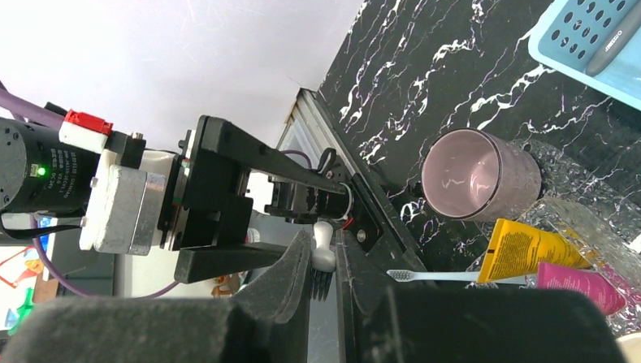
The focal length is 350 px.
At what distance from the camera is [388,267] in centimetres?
52.1

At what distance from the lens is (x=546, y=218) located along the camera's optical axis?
26.6cm

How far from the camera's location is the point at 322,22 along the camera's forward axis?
70.9cm

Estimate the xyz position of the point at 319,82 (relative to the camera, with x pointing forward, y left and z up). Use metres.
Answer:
(0.788, 0.001, 0.220)

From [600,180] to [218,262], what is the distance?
0.334m

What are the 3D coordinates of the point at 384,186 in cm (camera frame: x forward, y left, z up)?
(54.7, -10.0, -0.8)

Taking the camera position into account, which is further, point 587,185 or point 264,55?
point 264,55

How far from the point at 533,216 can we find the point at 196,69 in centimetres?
64.0

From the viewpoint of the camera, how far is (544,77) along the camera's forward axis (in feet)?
1.191

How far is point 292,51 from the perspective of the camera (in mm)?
733

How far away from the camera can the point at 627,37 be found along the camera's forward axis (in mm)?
302

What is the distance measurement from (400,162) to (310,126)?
0.291 m

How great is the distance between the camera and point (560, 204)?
0.274 m

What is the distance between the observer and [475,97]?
430 millimetres

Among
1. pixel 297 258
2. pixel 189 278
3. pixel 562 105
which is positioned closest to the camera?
pixel 297 258

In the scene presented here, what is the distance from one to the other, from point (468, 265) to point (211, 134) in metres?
0.330

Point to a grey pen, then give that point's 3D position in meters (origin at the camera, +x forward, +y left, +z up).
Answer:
(627, 22), at (0.301, -0.269, 0.140)
